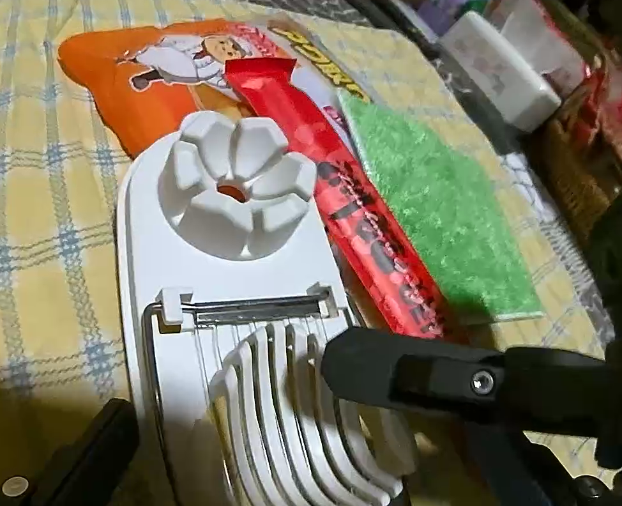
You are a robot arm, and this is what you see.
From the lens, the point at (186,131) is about 12.8 centimeters away.
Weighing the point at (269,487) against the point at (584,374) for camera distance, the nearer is the point at (584,374).
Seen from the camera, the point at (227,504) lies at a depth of 9.3 centimeters.
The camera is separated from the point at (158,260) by 12.5 centimeters.
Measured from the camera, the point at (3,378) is 9.3 centimeters away.
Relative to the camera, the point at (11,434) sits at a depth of 8.6 centimeters.
